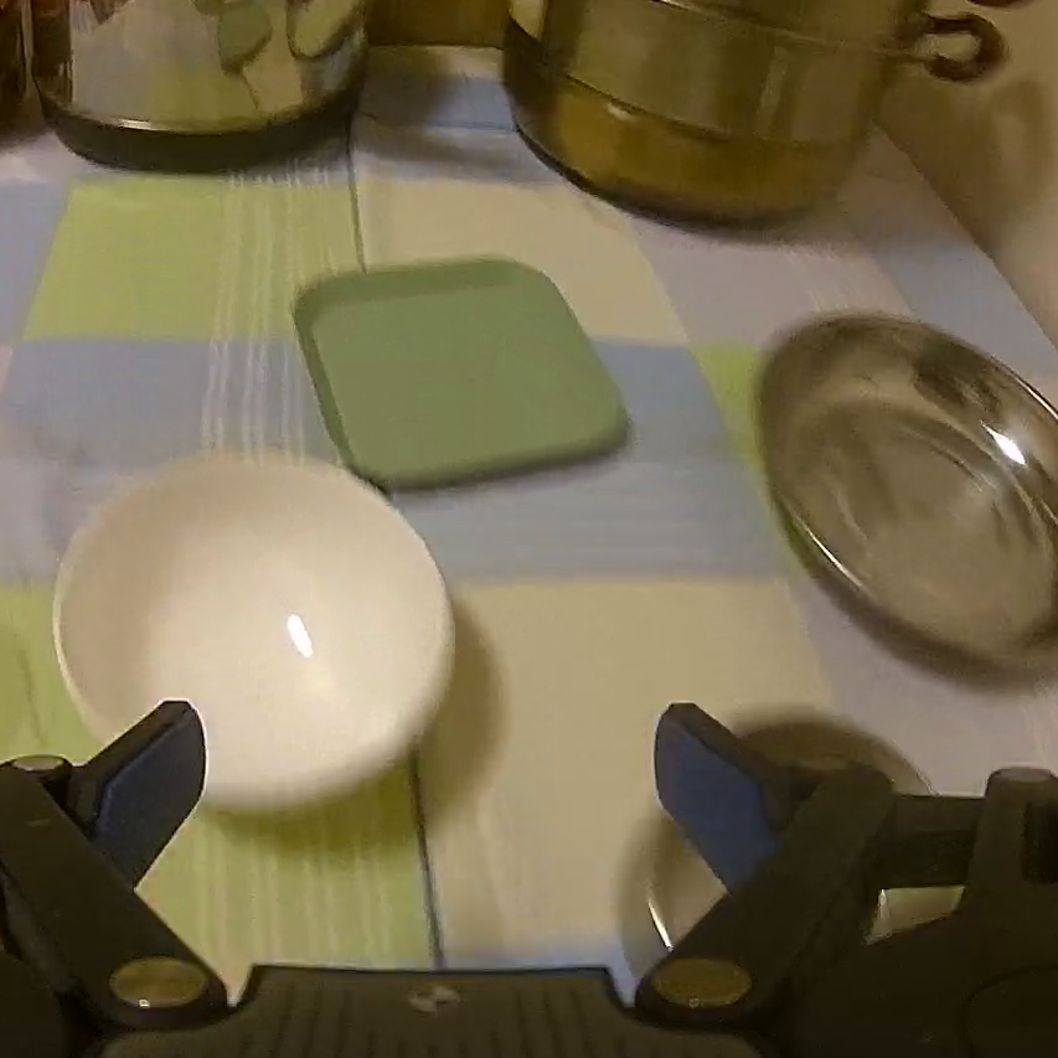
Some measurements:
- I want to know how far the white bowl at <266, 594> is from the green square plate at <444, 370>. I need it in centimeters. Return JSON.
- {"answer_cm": 16.0}
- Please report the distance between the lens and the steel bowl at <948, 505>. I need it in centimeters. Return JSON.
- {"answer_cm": 40.8}
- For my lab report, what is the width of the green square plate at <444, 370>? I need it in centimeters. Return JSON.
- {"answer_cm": 13.6}
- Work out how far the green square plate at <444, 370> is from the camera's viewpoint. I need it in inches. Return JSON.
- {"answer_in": 17.1}
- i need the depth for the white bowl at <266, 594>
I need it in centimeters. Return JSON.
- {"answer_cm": 32.1}
